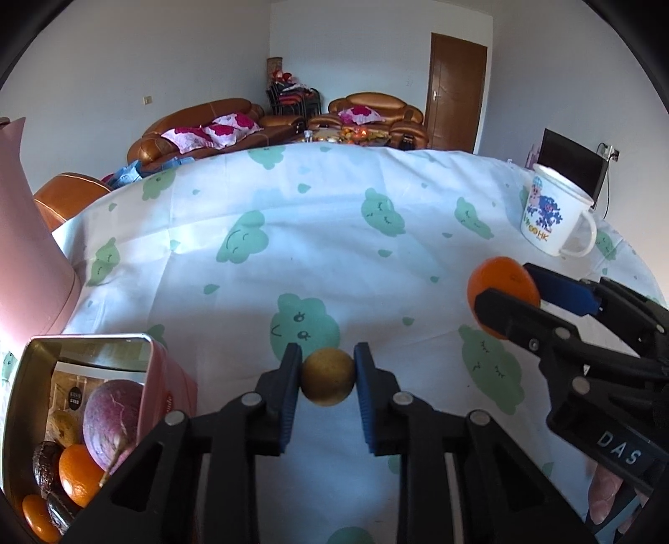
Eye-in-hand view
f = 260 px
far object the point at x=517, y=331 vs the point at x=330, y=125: point at x=330, y=125
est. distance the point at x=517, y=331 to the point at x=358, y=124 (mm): 3278
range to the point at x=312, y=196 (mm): 259
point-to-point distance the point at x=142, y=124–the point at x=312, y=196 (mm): 2717
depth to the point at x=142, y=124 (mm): 1632
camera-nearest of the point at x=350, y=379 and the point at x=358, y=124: point at x=350, y=379
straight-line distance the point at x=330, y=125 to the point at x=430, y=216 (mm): 3148
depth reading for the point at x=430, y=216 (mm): 269
